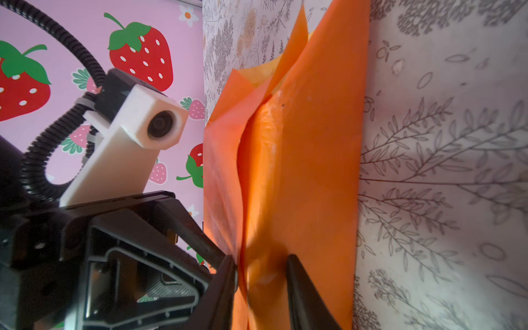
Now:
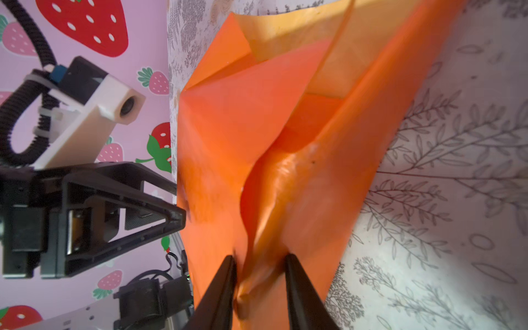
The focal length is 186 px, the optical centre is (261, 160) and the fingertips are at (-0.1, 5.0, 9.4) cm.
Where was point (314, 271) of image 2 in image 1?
[322, 279]
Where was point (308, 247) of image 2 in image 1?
[310, 252]
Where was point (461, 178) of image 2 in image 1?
[463, 184]
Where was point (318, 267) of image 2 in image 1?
[327, 274]
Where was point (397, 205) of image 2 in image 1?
[404, 214]
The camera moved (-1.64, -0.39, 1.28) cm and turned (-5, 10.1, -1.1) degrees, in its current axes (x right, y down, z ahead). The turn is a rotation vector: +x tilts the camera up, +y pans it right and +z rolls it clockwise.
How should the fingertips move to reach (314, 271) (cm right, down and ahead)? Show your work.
Match in image 1: (322, 279)
Lens distortion: small
Without the rotation = (322, 279) rotated by (5, -10.1, 1.1) degrees = (283, 254)
Parallax in x = 283 − 314 = -31 px
Pixels from centre = 283 − 261 = 22 px
Depth = (focal length × move right − pixels from centre × move ahead) ÷ parallax = (186 × (-1.64) − 22 × 1.28) ÷ (-31) = (-305.04 − 28.16) ÷ (-31) = -333.2 ÷ (-31) = 10.7 cm
Right of the camera ≈ 3.1 cm
Down from the camera ≈ 6.0 cm
Offset = (right, down, depth) − fingertips = (3.1, 6.0, 10.7) − (-0.1, 5.0, 9.4) = (3.2, 1.0, 1.3) cm
Would closing now pinch that exact spot? maybe
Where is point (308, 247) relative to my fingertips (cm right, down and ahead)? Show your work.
Match in image 1: (310, 252)
Lens distortion: small
Without the rotation = (310, 252) rotated by (5, -10.1, 1.1) degrees = (273, 231)
Parallax in x = 273 − 308 = -35 px
Pixels from centre = 273 − 261 = 12 px
Depth = (focal length × move right − pixels from centre × move ahead) ÷ parallax = (186 × (-1.64) − 12 × 1.28) ÷ (-35) = (-305.04 − 15.36) ÷ (-35) = -320.4 ÷ (-35) = 9.2 cm
Right of the camera ≈ 2.3 cm
Down from the camera ≈ 4.0 cm
Offset = (right, down, depth) − fingertips = (2.3, 4.0, 9.2) − (-0.1, 5.0, 9.4) = (2.4, -1.0, -0.2) cm
Would closing now pinch that exact spot? maybe
